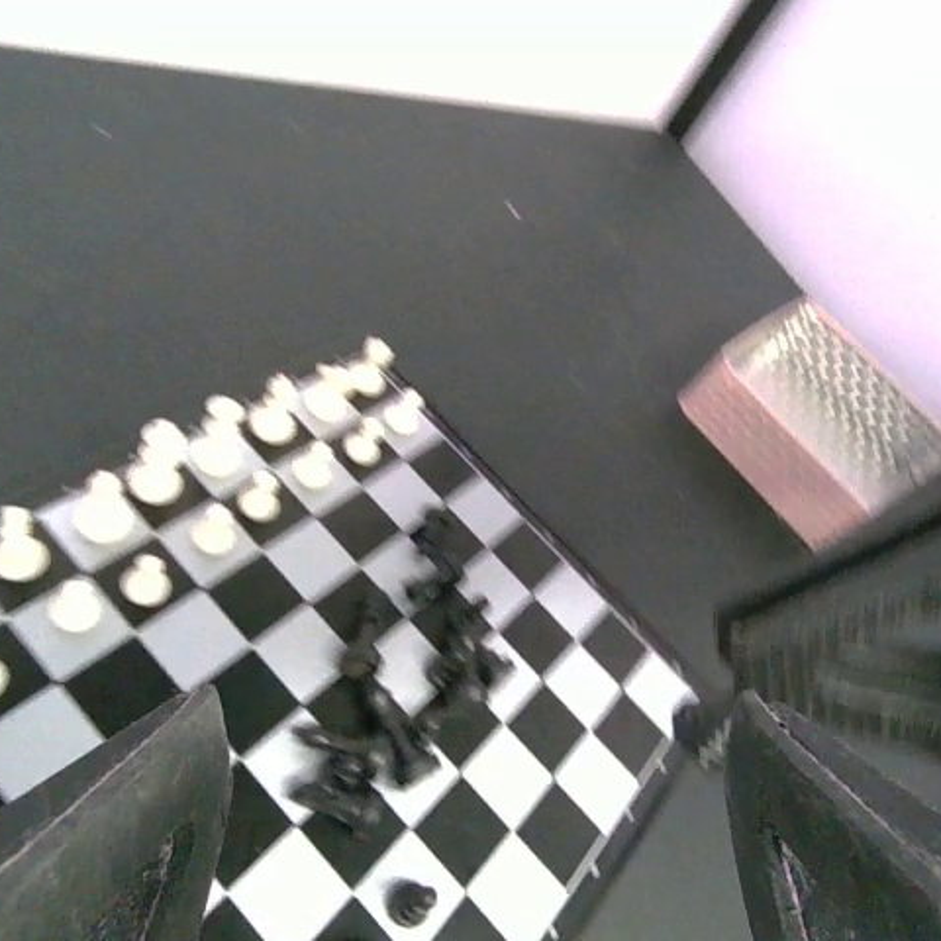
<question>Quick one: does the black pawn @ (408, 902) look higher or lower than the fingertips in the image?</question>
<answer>In the image, the black pawn @ (408, 902) appears lower than the fingertips.</answer>
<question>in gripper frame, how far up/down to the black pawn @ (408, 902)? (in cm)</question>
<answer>Shift 18cm down.</answer>
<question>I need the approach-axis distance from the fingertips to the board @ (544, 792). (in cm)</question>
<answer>That'd be 17cm.</answer>
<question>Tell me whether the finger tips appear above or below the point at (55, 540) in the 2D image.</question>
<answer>The finger tips appear below the point at (55, 540) in the 2D image.</answer>
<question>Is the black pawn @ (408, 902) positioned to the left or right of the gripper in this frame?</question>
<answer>Left for the black pawn @ (408, 902).</answer>
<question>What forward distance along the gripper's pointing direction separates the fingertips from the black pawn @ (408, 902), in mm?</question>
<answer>Approximately 108mm.</answer>
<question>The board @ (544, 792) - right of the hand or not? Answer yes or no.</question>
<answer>yes</answer>
